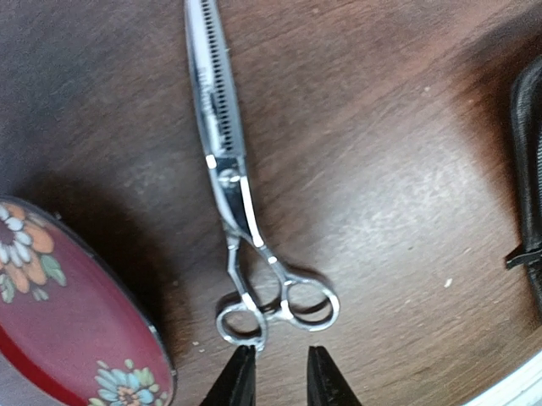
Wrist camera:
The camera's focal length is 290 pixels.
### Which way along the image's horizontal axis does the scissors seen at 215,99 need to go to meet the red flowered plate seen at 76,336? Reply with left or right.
left

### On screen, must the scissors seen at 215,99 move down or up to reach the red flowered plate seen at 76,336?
down

